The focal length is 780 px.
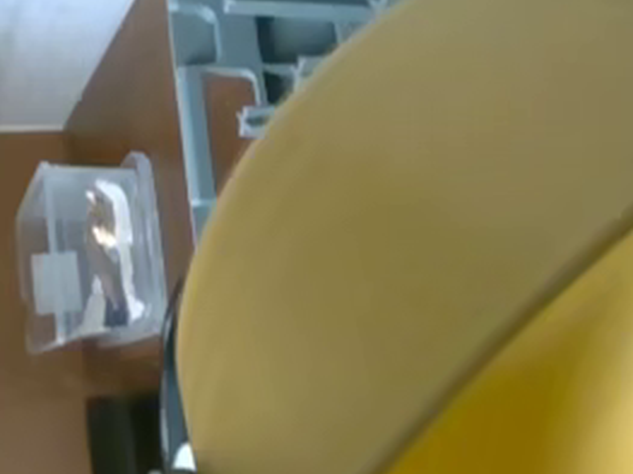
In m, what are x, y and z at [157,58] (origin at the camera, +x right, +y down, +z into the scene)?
(-0.155, -0.173, 0.745)

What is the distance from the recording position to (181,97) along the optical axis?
1.187 feet

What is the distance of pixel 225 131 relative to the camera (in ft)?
1.201

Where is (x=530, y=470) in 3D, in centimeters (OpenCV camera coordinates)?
(4.5, 5.0, 17.4)

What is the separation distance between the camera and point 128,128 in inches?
33.85

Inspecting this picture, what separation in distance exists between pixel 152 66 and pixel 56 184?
0.163 meters

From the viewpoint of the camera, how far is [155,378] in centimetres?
82.7

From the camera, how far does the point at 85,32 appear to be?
2.871ft

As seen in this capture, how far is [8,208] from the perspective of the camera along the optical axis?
1215 mm

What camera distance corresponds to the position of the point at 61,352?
1213mm

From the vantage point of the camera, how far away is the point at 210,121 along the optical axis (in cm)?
36.2

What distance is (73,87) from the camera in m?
1.063

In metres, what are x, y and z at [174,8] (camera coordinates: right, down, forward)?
(-0.068, -0.109, 0.366)
